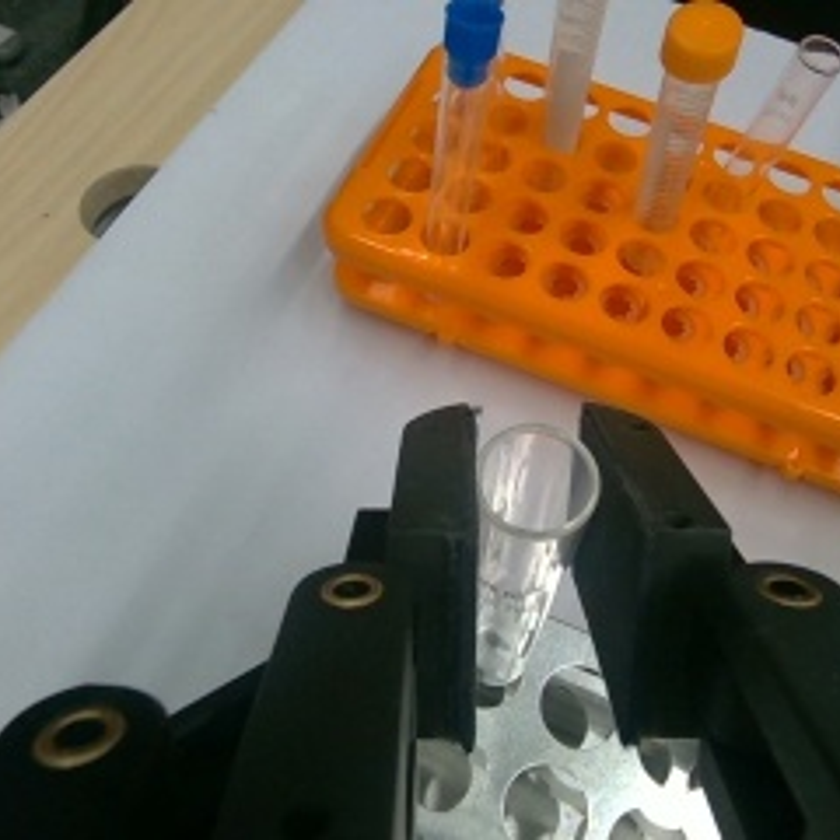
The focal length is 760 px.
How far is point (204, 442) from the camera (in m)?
0.28
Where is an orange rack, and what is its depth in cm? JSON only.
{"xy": [785, 323], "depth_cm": 26.6}
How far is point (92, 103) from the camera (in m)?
0.38
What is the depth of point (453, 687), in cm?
8.0
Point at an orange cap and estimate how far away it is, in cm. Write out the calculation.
Pixel: (705, 64)
Endpoints: (663, 43), (740, 43)
Apparent size = 740 - 663 = 77 px
Physical size: about 2.1 cm
Distance = focal length * physical size / apparent size = 760 * 2.1 / 77 = 20.7 cm
